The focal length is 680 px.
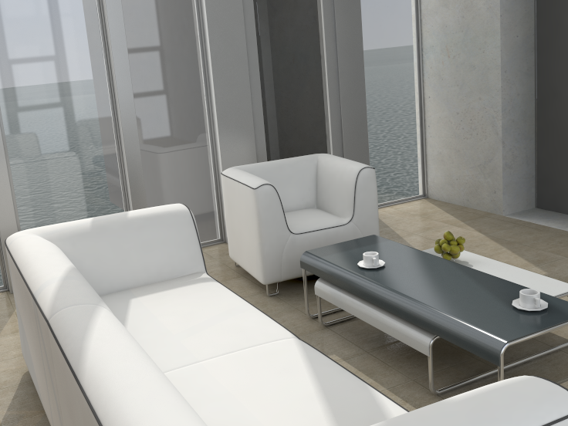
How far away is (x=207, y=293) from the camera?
321cm

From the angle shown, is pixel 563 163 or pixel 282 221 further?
pixel 563 163

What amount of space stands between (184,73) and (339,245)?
2.02m

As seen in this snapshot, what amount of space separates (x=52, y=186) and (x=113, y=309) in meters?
1.93

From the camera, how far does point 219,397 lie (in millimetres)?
2249

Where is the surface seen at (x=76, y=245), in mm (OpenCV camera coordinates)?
(-1011, 160, 3285)

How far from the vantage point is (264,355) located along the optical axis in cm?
254

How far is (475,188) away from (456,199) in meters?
0.26

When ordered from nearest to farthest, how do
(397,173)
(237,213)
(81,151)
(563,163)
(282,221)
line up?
(282,221) < (237,213) < (81,151) < (563,163) < (397,173)

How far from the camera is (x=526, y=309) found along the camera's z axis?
273 cm

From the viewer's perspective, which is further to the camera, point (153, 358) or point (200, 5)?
point (200, 5)

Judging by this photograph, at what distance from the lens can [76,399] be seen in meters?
1.88

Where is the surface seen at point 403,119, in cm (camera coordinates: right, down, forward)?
(104, -82, 604)

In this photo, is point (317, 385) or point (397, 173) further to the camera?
point (397, 173)

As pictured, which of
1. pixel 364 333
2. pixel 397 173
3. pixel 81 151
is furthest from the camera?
pixel 397 173

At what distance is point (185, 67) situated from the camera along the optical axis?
5.01 m

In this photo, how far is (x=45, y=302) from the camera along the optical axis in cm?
235

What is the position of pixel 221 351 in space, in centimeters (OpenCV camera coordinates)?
(-24, 52, 259)

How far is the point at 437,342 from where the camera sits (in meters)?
3.42

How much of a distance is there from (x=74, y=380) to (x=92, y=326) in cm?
24

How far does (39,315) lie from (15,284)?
826mm

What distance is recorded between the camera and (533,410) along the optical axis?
1485 millimetres

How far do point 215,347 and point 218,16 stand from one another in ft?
9.96
